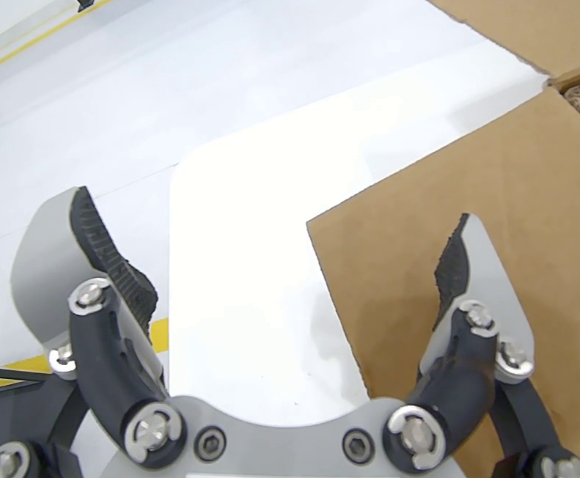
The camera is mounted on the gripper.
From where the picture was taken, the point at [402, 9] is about 131.9 cm away.
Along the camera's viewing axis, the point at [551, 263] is 10.3 cm out.
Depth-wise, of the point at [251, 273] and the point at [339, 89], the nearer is the point at [251, 273].
